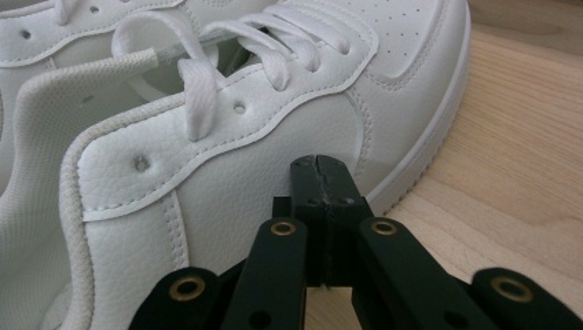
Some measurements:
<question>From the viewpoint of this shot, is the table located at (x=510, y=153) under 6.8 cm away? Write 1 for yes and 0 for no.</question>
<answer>0</answer>
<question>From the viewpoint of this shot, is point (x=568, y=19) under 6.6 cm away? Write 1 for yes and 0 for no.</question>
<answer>0</answer>
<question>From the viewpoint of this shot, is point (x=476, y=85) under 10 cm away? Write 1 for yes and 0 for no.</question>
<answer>0</answer>
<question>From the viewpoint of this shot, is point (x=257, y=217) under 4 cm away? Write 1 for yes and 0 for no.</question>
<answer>0</answer>
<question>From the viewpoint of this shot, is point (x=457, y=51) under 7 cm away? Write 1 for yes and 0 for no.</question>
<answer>0</answer>
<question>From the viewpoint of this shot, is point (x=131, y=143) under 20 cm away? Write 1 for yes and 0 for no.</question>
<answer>1</answer>
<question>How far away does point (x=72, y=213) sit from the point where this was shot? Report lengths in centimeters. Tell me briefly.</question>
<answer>Close to 7.6 cm.</answer>
